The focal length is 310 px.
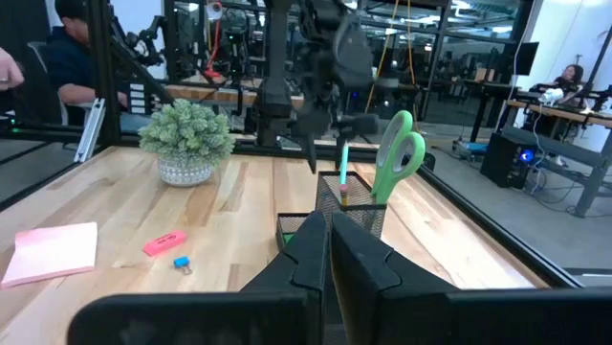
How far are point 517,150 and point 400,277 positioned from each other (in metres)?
3.598

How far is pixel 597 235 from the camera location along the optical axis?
7.825 feet

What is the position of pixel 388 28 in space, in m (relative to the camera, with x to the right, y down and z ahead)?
(1.098, -1.858, 4.050)

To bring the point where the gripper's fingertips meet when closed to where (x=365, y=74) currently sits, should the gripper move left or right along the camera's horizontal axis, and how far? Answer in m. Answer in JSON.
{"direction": "right", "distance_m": 0.074}

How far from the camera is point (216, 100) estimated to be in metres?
1.710

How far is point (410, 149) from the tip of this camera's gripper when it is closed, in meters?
0.217

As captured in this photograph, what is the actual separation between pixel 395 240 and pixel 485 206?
8.682 ft

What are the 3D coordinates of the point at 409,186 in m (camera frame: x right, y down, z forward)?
(0.224, 0.034, 0.664)

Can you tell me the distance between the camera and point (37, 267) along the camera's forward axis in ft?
1.044

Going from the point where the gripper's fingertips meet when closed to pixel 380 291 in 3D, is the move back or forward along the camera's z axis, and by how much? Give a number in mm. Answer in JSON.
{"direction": "back", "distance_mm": 49}

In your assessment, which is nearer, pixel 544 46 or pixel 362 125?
pixel 362 125

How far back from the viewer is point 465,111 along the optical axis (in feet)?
14.814

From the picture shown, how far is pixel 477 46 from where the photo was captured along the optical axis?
13.768 feet

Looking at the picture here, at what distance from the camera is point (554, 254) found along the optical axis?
6.782ft

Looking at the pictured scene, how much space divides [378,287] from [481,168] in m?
3.956

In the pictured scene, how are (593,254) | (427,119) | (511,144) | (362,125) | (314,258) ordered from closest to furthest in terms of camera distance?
1. (314,258)
2. (362,125)
3. (593,254)
4. (511,144)
5. (427,119)

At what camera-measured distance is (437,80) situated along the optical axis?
4.519 m

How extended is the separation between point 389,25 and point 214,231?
4.296m

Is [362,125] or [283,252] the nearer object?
[283,252]

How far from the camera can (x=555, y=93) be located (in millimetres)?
3104

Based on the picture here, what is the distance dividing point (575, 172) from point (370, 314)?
3818mm

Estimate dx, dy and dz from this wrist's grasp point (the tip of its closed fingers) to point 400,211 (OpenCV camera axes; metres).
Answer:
(0.158, 0.054, 0.440)

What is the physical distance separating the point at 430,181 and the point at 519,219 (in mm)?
2344

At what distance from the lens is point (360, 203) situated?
34.4 cm

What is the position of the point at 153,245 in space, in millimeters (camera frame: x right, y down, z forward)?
(-186, 92, 379)

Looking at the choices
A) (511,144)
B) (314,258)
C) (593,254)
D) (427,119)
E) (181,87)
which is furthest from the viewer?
(427,119)

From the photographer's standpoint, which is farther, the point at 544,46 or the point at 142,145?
the point at 544,46
